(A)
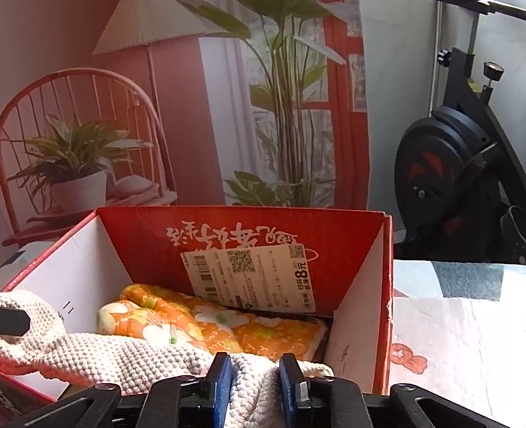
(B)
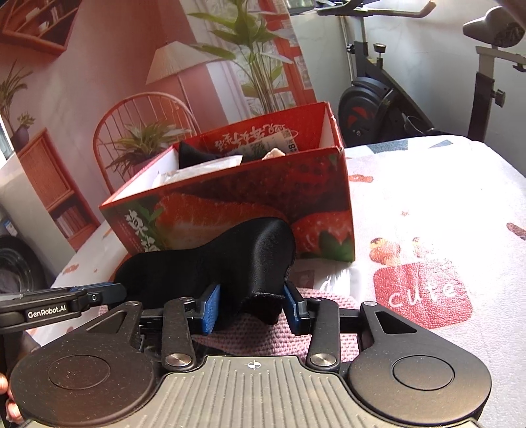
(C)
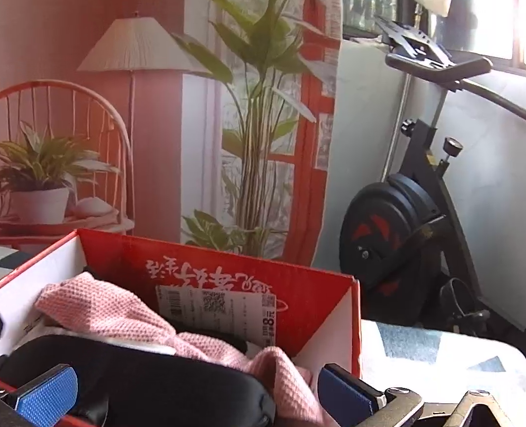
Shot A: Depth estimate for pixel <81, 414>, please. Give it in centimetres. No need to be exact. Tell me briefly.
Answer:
Roughly 7 centimetres.
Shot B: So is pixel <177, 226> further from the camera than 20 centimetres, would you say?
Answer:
Yes.
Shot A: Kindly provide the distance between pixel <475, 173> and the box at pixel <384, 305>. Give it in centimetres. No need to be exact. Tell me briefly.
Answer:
About 82 centimetres.
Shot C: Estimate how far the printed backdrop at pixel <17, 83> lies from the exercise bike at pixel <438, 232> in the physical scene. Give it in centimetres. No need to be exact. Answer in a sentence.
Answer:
The distance is about 108 centimetres.
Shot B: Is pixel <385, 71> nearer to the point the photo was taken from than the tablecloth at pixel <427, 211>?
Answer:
No.
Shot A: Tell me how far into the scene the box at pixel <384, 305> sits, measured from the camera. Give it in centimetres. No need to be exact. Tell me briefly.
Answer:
20 centimetres or so.
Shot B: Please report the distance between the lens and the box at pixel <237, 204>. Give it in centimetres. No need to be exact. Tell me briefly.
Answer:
Around 23 centimetres.
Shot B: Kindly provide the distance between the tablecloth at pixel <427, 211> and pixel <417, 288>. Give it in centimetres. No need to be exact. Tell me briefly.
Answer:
Close to 13 centimetres.
